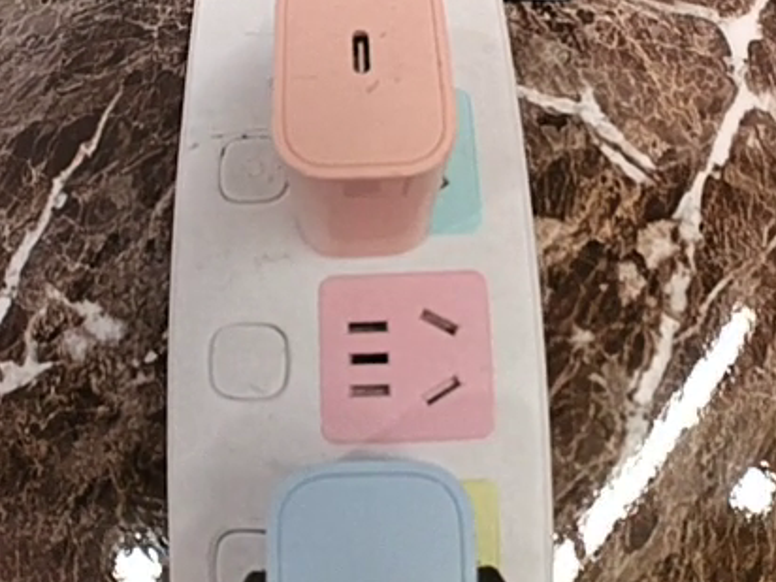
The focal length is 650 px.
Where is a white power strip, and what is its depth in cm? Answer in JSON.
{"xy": [211, 294], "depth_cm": 12.3}
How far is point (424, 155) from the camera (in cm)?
9.3
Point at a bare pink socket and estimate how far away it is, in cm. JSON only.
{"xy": [405, 356], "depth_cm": 11.8}
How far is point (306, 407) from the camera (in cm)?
11.6
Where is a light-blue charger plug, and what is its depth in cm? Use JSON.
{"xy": [377, 577], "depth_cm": 7.6}
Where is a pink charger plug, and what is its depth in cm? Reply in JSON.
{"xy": [362, 87], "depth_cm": 9.6}
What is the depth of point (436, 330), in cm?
11.9
